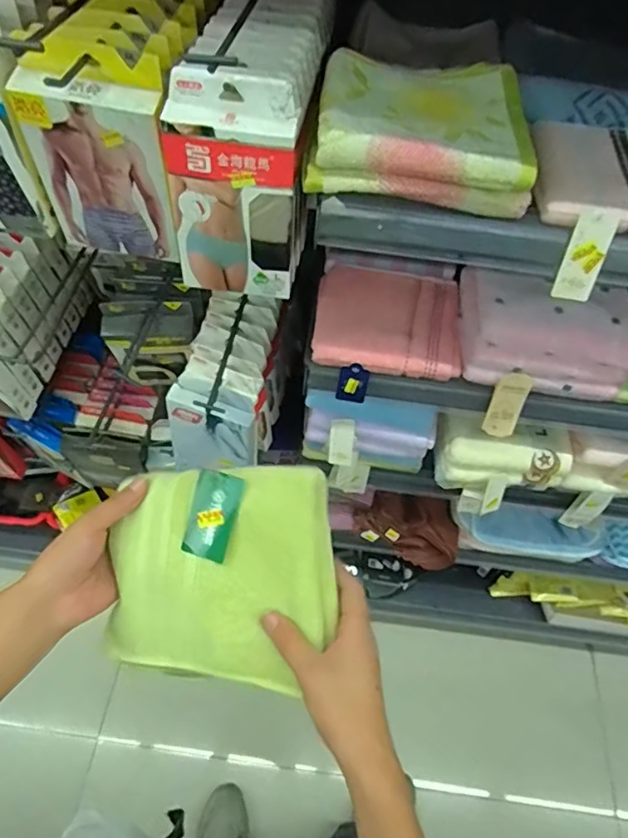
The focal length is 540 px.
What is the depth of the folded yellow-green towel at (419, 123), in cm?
50.6
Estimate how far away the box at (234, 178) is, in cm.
50.5
